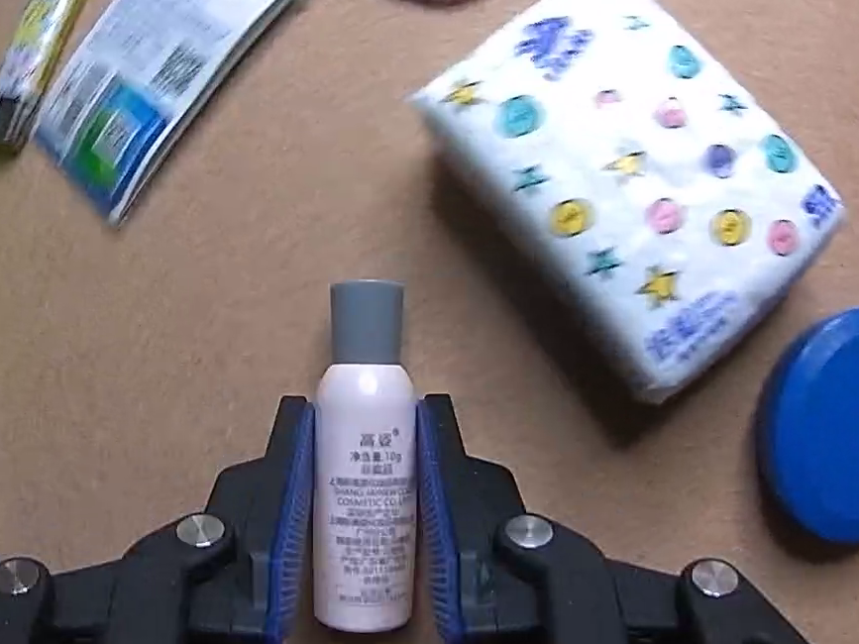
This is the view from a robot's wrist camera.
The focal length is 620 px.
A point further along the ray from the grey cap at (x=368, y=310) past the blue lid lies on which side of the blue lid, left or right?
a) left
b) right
b
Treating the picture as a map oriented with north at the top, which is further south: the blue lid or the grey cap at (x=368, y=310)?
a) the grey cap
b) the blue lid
b
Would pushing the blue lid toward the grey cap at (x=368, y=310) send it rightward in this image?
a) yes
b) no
b
